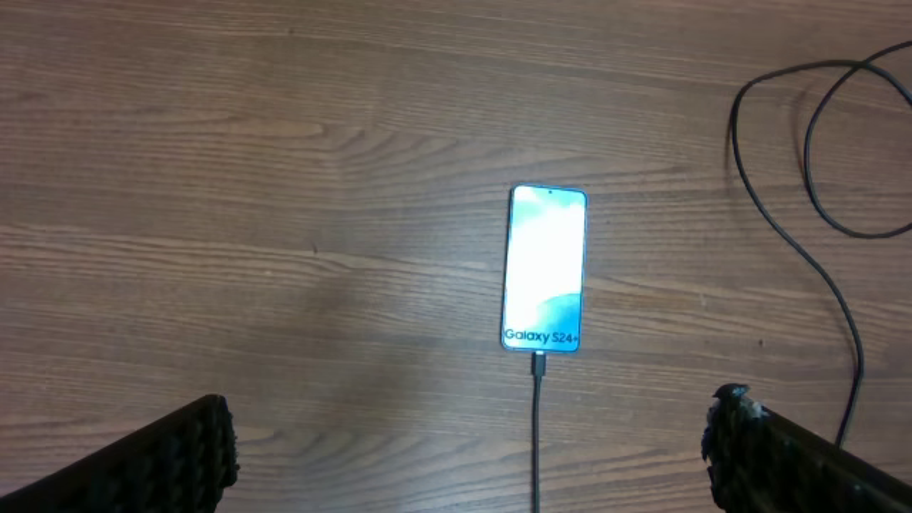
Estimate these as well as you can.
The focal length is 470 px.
the phone at [546, 237] distance from fingertips ... 0.37 meters.
